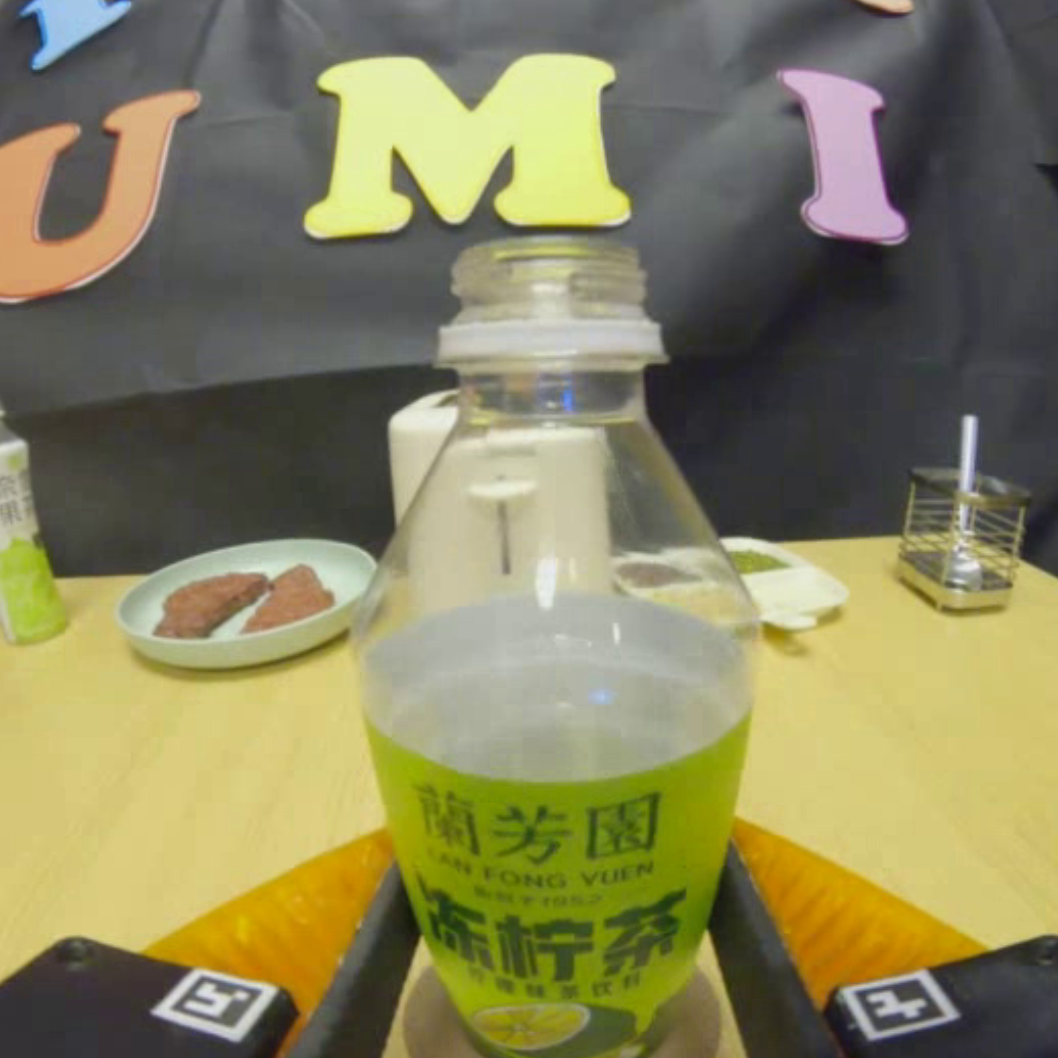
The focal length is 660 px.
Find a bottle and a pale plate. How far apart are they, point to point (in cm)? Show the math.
Bottle: at (550, 615), depth: about 8.6 cm
Pale plate: at (223, 652), depth: about 35.3 cm
Gap across the image: about 21.3 cm
Depth gap = 35.3 - 8.6 = 26.7 cm
Total distance = sqrt(gap across the image^2 + depth gap^2) = sqrt(21.3^2 + 26.7^2) = 34.2 cm
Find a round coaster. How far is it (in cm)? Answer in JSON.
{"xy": [442, 1054], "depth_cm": 12.5}
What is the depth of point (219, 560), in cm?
49.8
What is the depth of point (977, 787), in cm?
24.2
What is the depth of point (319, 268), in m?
0.545
